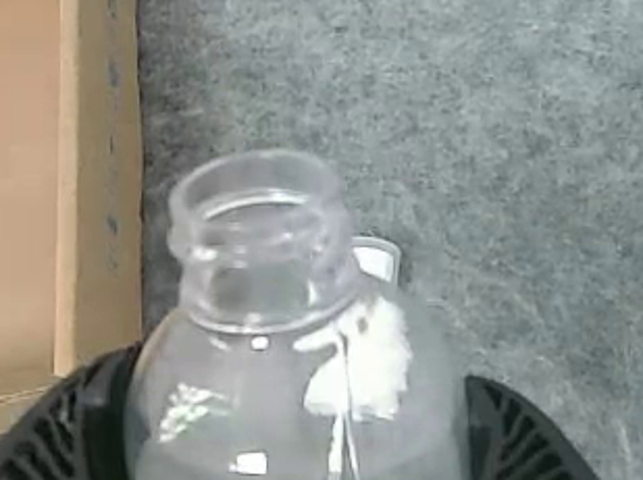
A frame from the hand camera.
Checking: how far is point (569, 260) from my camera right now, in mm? 268 millimeters.
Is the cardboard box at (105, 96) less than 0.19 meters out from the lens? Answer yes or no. No.
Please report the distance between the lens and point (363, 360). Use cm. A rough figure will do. 12 centimeters.
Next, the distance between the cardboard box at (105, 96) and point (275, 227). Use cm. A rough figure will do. 16 centimeters.
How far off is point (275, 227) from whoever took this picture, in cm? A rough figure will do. 12 centimeters.
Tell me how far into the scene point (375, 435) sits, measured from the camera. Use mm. 118 millimeters.
